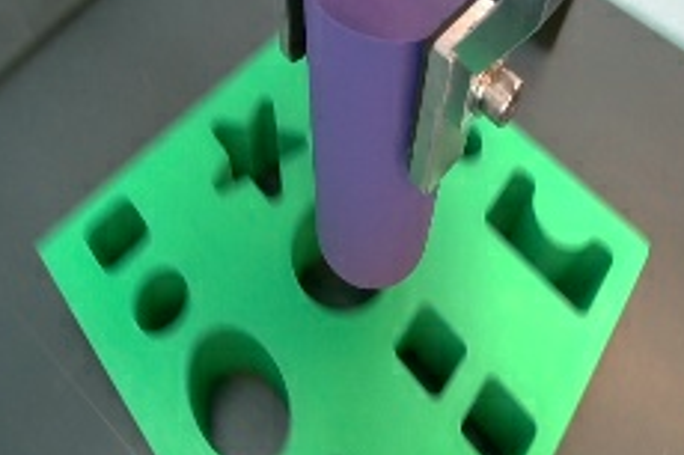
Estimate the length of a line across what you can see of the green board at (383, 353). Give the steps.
True span ≈ 25.3 cm
Edge pixels: (78, 209), (559, 436)
Span in pixels = √((559 - 78)² + (436 - 209)²) = 532 px
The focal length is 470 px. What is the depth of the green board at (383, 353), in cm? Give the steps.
Depth = focal length × true span / span in pixels = 470 × 25.3 / 532 = 22.4 cm
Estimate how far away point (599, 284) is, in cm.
24.5
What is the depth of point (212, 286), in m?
0.231
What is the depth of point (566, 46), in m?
0.387
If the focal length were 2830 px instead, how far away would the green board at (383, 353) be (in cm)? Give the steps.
Depth = focal length × true span / span in pixels = 2830 × 25.3 / 532 = 134.6 cm
